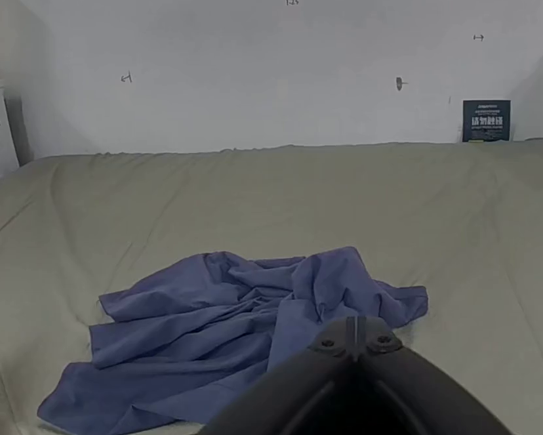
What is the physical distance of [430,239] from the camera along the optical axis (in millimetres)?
577

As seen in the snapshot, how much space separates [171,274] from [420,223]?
16.86 inches

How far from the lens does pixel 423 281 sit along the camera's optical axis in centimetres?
49.2

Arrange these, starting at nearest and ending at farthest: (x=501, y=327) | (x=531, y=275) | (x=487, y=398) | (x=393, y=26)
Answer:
1. (x=487, y=398)
2. (x=501, y=327)
3. (x=531, y=275)
4. (x=393, y=26)

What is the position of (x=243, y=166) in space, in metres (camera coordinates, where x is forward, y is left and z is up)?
(1.044, 0.080, 0.141)

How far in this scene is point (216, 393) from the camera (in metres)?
0.372

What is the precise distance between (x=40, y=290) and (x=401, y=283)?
1.919 feet

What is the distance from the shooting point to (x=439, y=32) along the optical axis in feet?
3.266

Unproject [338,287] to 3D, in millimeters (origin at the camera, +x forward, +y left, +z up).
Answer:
(411, -72, -79)

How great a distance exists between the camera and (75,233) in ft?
2.452

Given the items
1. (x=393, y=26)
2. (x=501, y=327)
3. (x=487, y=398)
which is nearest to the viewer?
(x=487, y=398)

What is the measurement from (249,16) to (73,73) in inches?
30.67

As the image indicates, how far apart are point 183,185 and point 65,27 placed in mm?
947

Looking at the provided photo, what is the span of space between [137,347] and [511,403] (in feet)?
1.344

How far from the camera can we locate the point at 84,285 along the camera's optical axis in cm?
58.2

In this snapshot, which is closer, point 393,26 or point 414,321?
point 414,321

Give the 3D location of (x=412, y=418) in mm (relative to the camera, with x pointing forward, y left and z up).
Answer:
(66, -26, -42)

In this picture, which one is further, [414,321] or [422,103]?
[422,103]

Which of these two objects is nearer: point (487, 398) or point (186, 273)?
point (487, 398)

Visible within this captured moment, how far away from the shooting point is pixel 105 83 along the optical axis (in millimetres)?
1313

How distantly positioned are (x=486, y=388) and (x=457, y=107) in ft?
3.376

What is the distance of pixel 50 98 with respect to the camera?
4.591ft

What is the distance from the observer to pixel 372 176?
864 mm
